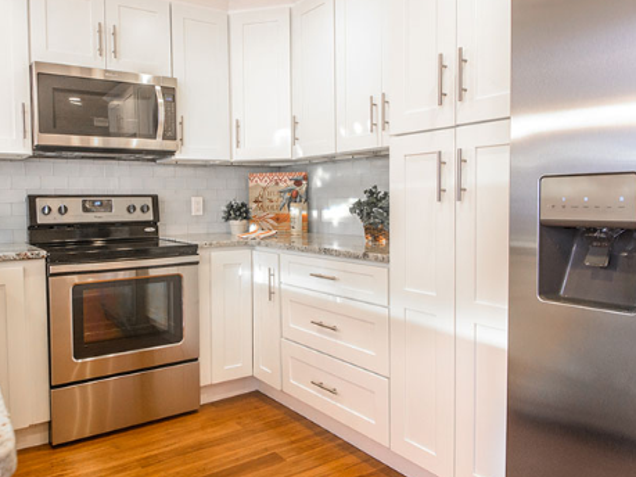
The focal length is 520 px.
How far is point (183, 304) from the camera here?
2.69 metres

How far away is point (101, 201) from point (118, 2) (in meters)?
1.09

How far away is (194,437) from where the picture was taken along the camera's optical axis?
8.17ft

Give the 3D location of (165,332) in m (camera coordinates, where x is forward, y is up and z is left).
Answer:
(2.66, -0.49, 0.80)

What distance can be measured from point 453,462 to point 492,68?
4.39 feet

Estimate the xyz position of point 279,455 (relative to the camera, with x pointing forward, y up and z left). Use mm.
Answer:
(2338, -967, 181)

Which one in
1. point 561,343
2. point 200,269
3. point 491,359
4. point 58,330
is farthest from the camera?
point 200,269

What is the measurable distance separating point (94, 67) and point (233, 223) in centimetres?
121

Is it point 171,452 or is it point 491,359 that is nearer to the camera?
point 491,359

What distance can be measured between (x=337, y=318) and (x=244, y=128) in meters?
1.34

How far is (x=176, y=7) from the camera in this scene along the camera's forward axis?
2877mm

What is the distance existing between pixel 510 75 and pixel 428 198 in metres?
0.50

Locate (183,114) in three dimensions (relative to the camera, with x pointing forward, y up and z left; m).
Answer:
(2.93, 0.71, 0.78)

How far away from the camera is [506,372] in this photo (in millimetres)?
1698

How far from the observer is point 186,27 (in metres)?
2.92

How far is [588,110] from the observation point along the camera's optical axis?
1353 millimetres

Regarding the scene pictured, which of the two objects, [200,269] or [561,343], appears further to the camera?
[200,269]

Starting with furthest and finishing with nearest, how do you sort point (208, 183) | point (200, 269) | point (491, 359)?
point (208, 183) → point (200, 269) → point (491, 359)

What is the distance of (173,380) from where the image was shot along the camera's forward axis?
2680 millimetres

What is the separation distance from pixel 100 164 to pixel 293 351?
1.55 meters

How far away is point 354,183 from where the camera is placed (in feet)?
10.1

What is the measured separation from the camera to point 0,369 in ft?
7.28
